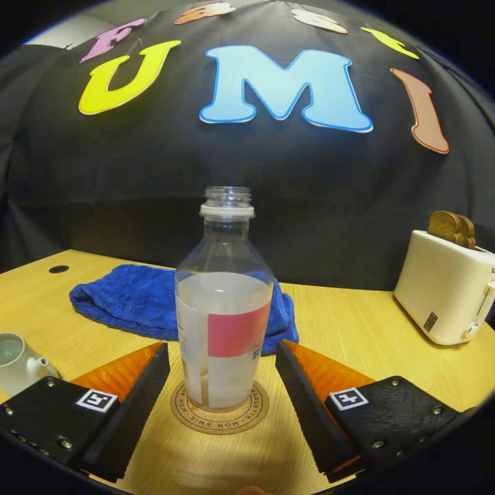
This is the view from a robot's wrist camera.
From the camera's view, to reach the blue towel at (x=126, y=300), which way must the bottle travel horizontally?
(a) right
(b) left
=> b
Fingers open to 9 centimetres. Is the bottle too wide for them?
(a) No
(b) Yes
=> a
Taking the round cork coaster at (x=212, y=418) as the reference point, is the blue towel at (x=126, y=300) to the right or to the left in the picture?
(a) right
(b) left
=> b
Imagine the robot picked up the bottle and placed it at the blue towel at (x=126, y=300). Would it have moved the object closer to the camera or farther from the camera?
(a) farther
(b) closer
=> a
